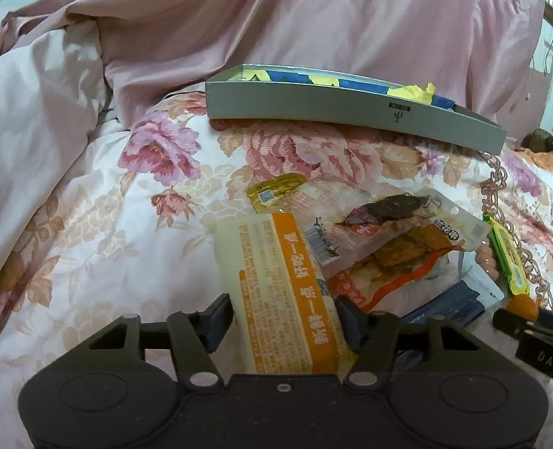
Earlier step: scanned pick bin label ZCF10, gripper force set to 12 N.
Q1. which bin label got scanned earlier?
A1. ZCF10

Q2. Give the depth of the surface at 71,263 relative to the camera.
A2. 192 mm

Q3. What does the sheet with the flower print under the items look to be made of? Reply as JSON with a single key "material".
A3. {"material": "fabric"}

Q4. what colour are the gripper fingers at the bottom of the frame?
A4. black

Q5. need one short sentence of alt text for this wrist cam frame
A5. A black gripper reaches around a packaged item on a floral cloth, with other packets and a shallow tray behind it.

